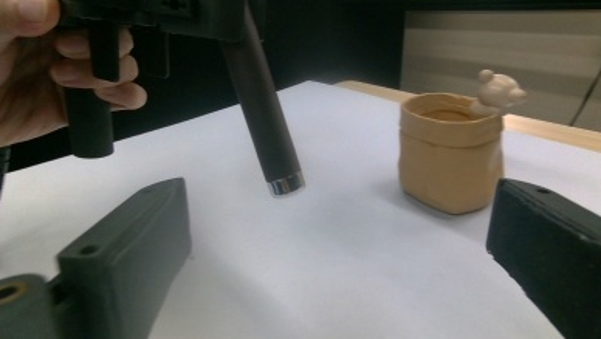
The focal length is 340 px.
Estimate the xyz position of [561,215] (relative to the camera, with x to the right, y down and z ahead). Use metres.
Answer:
(0.055, 0.010, 0.069)

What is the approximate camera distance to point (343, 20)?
1.24 metres

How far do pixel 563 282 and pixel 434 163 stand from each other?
0.642 feet

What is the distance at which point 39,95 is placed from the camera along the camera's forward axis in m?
0.20

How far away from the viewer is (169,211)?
0.08 m

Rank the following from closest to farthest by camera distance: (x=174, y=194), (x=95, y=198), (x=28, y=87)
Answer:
(x=174, y=194) → (x=28, y=87) → (x=95, y=198)

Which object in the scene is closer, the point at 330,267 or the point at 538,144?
the point at 330,267

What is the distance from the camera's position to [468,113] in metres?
0.28

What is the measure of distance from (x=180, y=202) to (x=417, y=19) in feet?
5.54

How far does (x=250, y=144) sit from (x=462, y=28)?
132.6 cm

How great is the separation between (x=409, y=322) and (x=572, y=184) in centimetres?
20.6

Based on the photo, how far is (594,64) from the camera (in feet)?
3.62

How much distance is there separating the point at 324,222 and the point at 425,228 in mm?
80

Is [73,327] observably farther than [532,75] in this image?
No

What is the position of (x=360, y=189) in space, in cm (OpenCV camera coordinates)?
(5.6, 1.9, 31.6)

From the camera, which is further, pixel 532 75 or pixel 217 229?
pixel 532 75

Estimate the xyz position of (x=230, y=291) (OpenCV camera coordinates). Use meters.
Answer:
(-0.048, 0.083, 0.230)

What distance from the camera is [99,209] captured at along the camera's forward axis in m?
0.34

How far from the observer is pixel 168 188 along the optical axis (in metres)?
0.08

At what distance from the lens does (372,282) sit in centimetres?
22.0

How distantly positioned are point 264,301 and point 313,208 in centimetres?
10.2

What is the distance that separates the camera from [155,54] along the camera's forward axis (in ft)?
0.66

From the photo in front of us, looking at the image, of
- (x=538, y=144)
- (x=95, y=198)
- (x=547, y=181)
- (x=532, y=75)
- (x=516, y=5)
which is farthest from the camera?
(x=532, y=75)
